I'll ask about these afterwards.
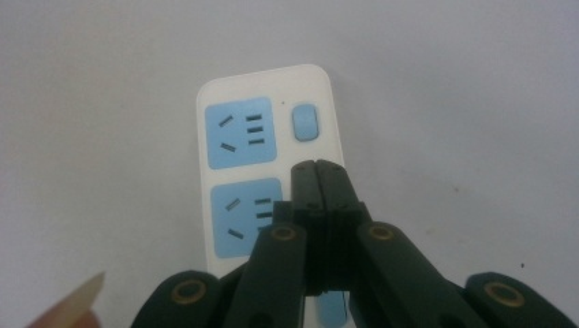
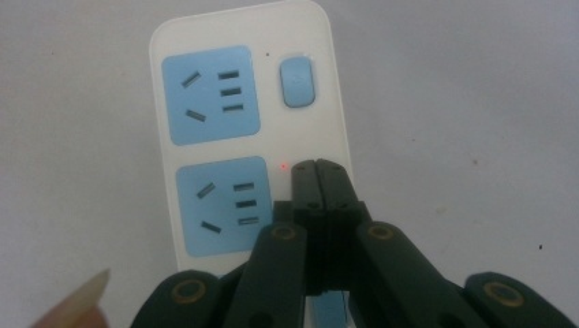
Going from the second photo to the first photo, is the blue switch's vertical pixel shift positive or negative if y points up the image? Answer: Negative.
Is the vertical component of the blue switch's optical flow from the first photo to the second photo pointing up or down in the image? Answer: Up.
